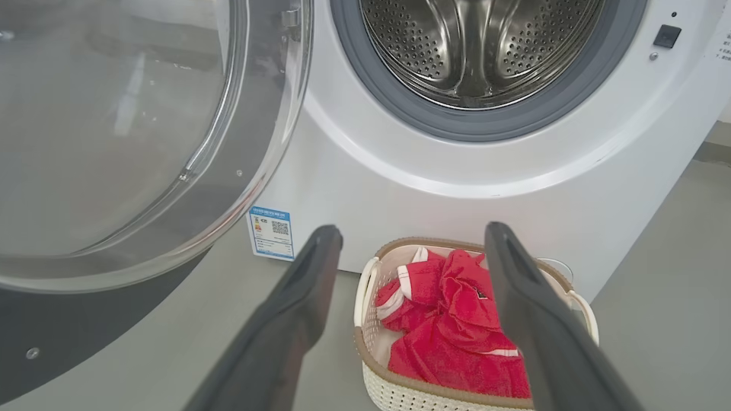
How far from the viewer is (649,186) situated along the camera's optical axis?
0.42m

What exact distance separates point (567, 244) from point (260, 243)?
1.624 feet

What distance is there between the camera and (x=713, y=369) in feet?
1.84

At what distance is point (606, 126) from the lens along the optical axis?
0.42 metres

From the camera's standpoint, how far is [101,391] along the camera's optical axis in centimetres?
46.7

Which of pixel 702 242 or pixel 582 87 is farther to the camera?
pixel 702 242

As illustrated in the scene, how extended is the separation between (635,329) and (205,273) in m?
0.74

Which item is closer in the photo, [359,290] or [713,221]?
[359,290]

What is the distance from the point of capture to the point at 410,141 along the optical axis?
51.2cm

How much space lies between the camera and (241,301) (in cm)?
57.5

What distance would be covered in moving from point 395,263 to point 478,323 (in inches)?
6.05

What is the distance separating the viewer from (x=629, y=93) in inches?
15.51

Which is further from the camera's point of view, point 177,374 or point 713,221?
point 713,221

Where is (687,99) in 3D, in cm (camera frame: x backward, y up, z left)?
(-36.0, 11.9, -36.0)

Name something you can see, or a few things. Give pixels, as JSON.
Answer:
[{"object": "steel drum", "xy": [480, 8]}]

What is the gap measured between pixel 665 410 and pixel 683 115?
45.3 cm

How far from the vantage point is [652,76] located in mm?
376

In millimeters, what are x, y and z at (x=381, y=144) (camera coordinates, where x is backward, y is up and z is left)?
(-529, 87, -25)
